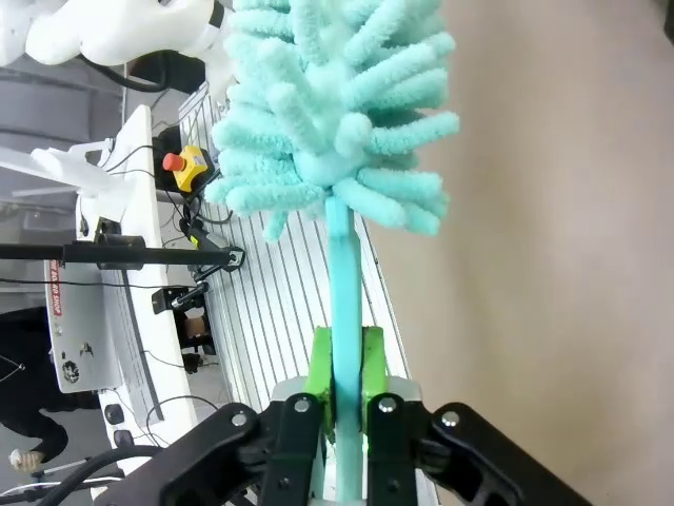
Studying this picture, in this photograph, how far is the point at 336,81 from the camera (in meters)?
0.10

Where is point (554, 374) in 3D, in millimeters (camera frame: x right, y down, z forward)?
(199, 105, 297)

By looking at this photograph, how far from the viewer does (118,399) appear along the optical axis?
0.90m

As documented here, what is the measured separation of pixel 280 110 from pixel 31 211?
314.3cm

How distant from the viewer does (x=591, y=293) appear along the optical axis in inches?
11.08

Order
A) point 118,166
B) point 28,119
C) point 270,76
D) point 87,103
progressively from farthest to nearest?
point 87,103 > point 28,119 > point 118,166 > point 270,76

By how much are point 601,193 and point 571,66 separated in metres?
0.13

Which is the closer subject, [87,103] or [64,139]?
[64,139]

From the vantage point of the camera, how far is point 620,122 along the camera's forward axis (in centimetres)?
26.1

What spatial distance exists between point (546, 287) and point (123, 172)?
37.28 inches

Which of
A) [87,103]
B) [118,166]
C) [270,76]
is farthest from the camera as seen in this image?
[87,103]

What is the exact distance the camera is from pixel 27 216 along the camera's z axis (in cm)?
217.3

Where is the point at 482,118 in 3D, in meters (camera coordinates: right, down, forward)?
(0.146, -0.141, 0.342)

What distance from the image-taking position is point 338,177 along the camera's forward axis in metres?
0.10

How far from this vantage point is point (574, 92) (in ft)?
0.94

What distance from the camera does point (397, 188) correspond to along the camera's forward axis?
10.3cm

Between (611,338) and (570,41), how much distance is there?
11.34 inches

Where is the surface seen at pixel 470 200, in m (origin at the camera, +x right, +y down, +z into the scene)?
(0.130, -0.058, 0.351)

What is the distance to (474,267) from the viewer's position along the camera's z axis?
348 millimetres

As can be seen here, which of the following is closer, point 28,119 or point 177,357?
point 177,357

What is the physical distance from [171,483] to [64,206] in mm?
3228

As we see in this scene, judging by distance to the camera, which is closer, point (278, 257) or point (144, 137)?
point (278, 257)

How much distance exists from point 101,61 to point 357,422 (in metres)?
0.60
